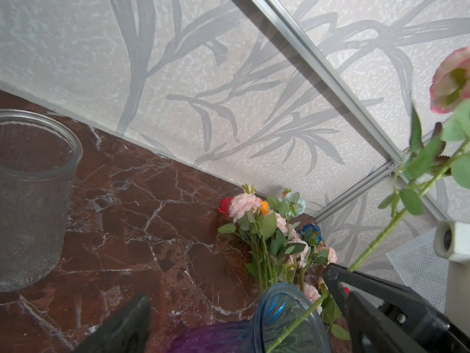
<question>Suppose a coordinate system puts the vase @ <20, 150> at a lower x than the red rose @ <226, 202>. Toward which image side, left or right, does x increase? Format: JSON</question>
<answer>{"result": "right"}</answer>
<question>If depth keying removed only the more distant of the red rose @ <226, 202> and the vase, would the vase disappear from the picture? Format: JSON</question>
<answer>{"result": "no"}</answer>
<question>Would the vase sit on the left once the photo is rotated through 180 degrees? Format: JSON</question>
<answer>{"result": "no"}</answer>
<question>If the two objects were actually the same size, which would look bigger in the image, the vase or the frilly pink bloom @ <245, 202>? Format: JSON</question>
<answer>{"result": "the vase"}</answer>
<question>If the gripper pushed the red rose @ <226, 202> sideways away from itself, which way would the red rose @ <226, 202> slide, right or left, from the camera's view? Format: JSON</question>
<answer>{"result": "left"}</answer>
